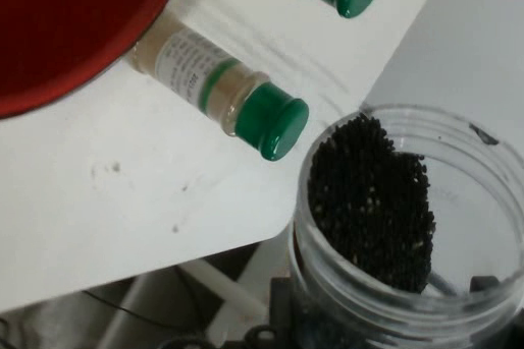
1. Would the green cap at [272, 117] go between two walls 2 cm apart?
no
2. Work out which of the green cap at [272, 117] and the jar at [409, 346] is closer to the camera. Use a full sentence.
Of the jar at [409, 346] and the green cap at [272, 117], the one nearer the lens is the jar.
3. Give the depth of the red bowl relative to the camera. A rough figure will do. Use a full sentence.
The red bowl lies at roughly 22 cm from the camera.
